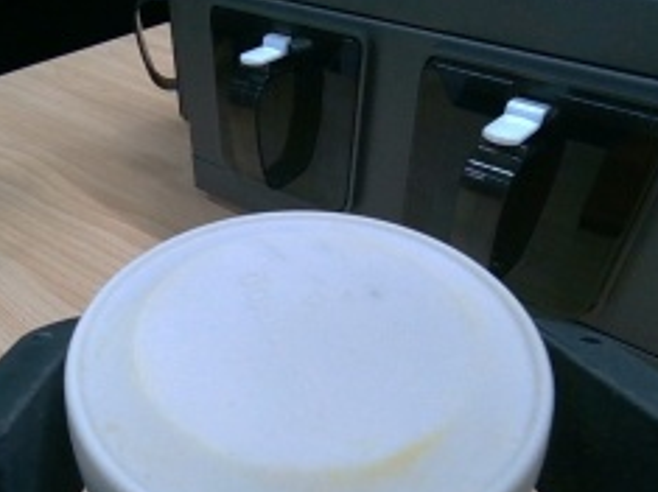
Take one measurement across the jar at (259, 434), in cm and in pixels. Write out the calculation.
Physical size ≈ 4.9 cm
Edges: (71, 434), (547, 434)
Size in the image = 547 − 71 = 476 px
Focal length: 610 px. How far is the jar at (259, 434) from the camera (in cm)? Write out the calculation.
Depth = focal length × physical size / size in the image = 610 × 4.9 / 476 = 6.3 cm
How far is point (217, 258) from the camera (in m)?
0.081
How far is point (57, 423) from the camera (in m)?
0.078
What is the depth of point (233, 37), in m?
0.234
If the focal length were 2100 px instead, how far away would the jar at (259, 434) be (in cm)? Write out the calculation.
Depth = focal length × physical size / size in the image = 2100 × 4.9 / 476 = 21.6 cm
